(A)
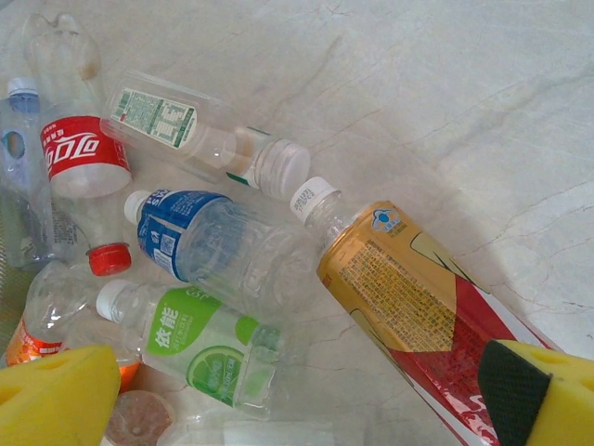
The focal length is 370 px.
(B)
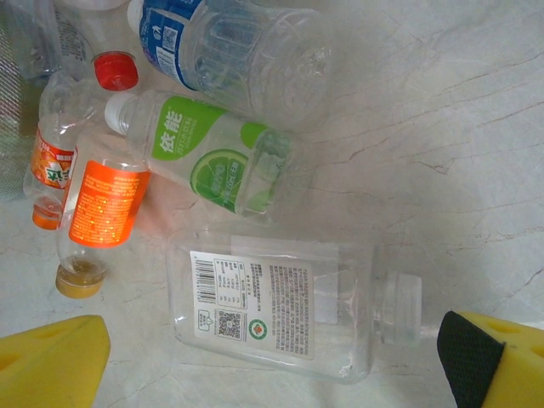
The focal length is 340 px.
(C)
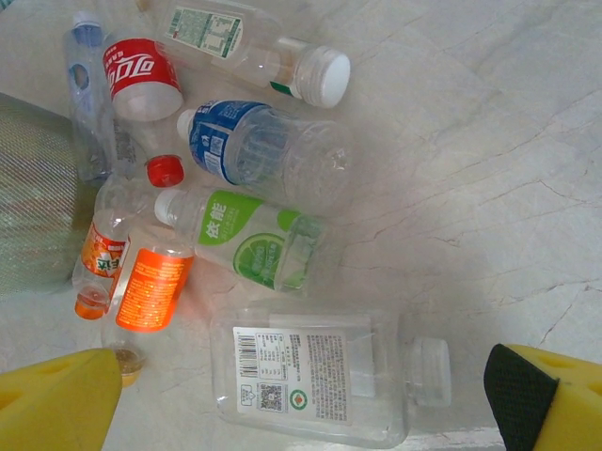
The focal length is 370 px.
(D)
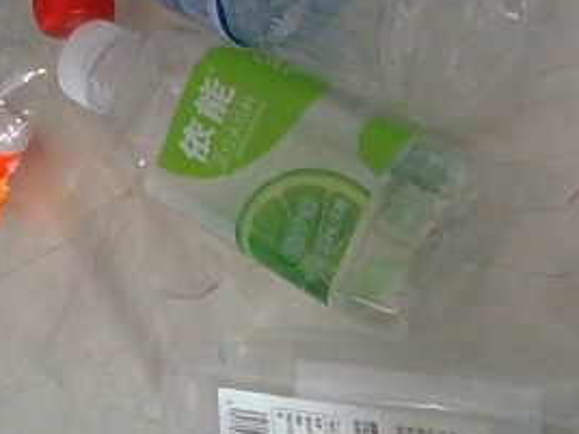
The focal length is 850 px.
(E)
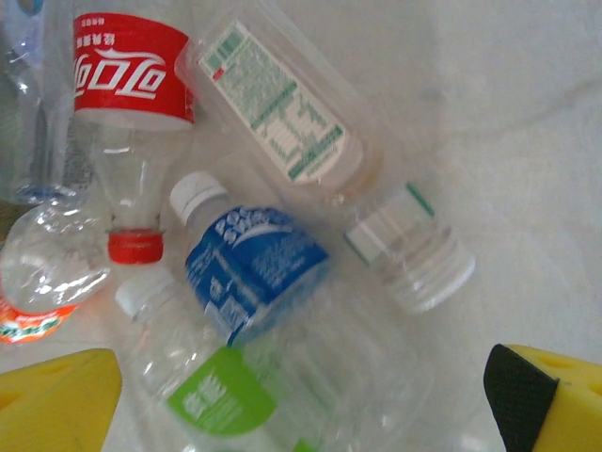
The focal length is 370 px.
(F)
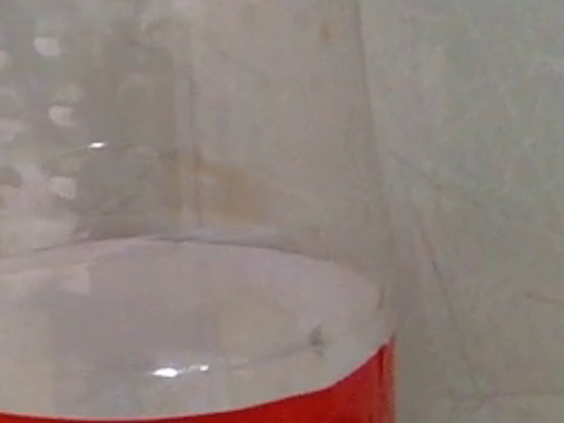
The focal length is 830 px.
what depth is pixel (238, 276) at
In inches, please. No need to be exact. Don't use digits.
Three inches
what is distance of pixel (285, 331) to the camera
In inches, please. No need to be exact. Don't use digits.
Three inches
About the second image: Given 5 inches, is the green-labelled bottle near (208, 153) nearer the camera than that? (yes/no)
No
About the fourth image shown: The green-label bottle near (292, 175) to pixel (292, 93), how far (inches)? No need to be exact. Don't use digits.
One inch
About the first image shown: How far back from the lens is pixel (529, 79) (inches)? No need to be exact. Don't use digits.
Nine inches
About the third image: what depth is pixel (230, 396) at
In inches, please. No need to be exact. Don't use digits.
Ten inches
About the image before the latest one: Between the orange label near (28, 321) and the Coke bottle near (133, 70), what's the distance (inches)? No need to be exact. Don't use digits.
Six inches
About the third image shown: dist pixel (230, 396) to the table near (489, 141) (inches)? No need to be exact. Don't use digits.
Ten inches
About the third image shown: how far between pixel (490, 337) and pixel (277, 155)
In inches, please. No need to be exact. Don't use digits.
Seven inches
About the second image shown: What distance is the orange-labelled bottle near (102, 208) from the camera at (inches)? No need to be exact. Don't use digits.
Ten inches
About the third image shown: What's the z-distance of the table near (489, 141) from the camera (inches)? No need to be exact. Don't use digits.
Ten inches
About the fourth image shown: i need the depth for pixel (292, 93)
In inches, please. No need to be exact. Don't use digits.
Ten inches
